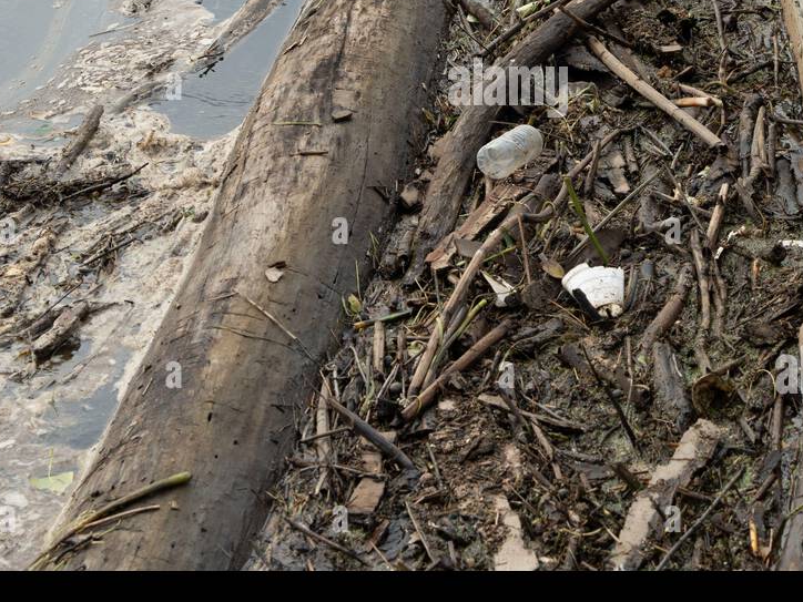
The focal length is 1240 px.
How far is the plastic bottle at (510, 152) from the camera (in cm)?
499.6
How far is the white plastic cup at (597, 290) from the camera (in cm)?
442.6
